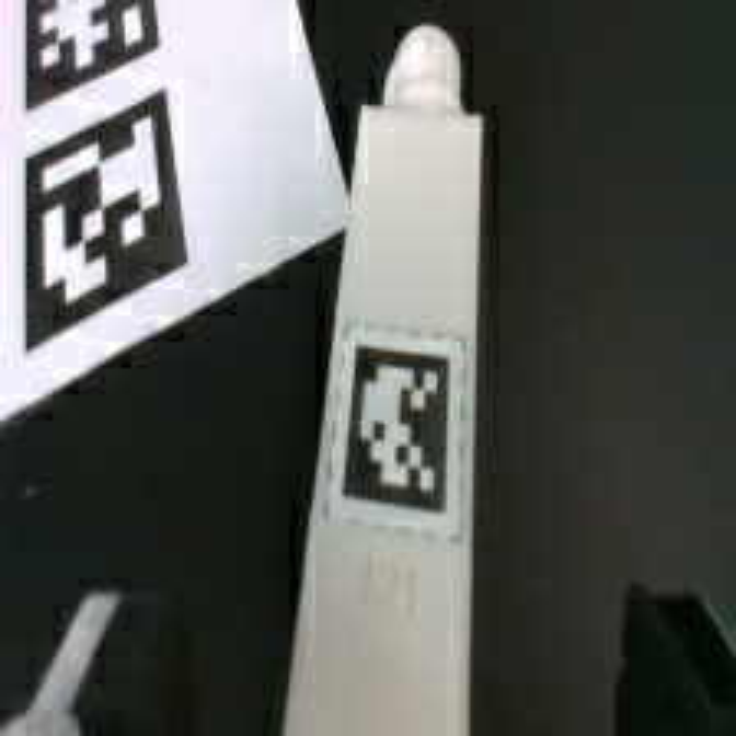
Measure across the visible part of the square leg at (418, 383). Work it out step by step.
True span ~ 3.0 cm
Opposite edges: (329, 380), (473, 385)
Span in pixels = sqrt((473 - 329)**2 + (385 - 380)**2) = 144 px
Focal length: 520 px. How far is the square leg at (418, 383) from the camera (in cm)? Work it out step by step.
Distance = focal length * true span / span in pixels = 520 * 3.0 / 144 = 10.8 cm
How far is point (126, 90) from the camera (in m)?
0.185
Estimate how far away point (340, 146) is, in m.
0.171
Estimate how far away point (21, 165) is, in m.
0.176
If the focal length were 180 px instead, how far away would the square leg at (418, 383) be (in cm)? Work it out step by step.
Distance = focal length * true span / span in pixels = 180 * 3.0 / 144 = 3.8 cm
